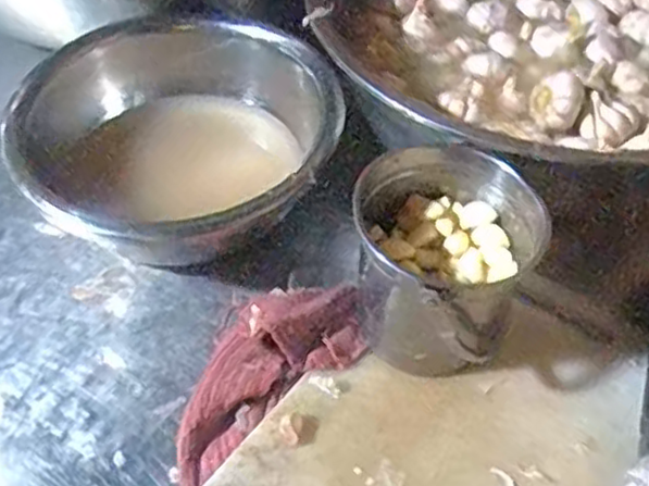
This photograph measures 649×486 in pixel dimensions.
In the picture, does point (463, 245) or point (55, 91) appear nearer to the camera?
point (463, 245)

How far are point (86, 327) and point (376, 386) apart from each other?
10.07 inches

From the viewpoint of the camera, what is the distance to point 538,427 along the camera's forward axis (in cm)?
56.6

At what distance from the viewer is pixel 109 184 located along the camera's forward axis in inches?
29.58

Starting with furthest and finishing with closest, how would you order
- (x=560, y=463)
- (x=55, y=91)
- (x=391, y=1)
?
(x=391, y=1) → (x=55, y=91) → (x=560, y=463)

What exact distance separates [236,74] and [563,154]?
13.01 inches

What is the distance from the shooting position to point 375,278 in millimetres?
547

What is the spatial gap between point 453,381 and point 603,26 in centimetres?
39.9

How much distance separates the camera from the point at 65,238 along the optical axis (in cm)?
69.8

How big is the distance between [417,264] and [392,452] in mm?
139

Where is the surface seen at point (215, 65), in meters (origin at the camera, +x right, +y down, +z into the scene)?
(-0.106, -0.173, 0.734)

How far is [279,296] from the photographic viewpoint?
1.975 ft

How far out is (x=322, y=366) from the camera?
595 mm

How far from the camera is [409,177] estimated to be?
1.879 ft

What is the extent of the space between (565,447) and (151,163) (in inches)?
18.21

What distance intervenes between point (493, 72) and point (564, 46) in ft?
0.262

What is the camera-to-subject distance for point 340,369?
59.7cm

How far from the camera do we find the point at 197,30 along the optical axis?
2.386ft

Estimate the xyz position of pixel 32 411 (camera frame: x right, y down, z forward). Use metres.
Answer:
(-0.232, 0.134, 0.599)

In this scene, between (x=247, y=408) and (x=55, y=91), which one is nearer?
(x=247, y=408)

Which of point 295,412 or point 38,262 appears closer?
point 295,412

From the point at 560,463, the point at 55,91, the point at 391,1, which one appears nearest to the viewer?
the point at 560,463

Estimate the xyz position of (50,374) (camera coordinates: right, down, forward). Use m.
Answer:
(-0.225, 0.108, 0.619)
